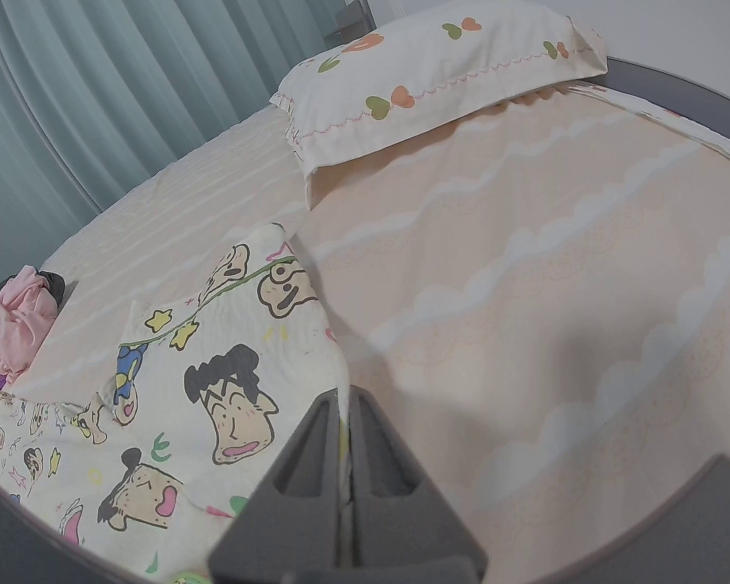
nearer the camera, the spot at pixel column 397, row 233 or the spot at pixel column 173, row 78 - The spot at pixel column 397, row 233
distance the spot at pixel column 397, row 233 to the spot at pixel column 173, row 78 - 1.414 m
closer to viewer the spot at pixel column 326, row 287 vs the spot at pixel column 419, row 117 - The spot at pixel column 326, row 287
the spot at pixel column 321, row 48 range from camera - 0.992 m
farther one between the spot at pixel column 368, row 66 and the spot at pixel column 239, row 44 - The spot at pixel column 239, row 44
